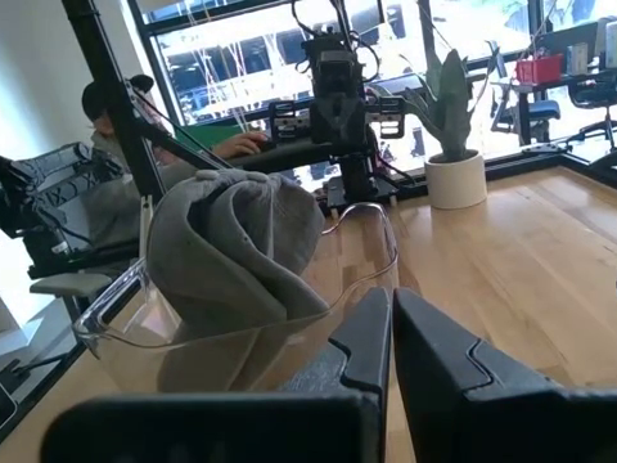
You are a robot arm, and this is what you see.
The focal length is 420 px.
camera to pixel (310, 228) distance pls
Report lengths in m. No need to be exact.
Somewhere near 0.40m.

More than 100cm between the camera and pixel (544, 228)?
no

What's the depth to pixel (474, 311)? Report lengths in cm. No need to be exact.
39cm.

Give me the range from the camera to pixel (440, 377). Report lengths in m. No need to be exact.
Its depth is about 0.07m.

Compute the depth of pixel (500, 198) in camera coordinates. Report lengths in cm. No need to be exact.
It's 64cm away.

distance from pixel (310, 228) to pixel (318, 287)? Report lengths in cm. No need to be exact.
Around 14cm, point to point.

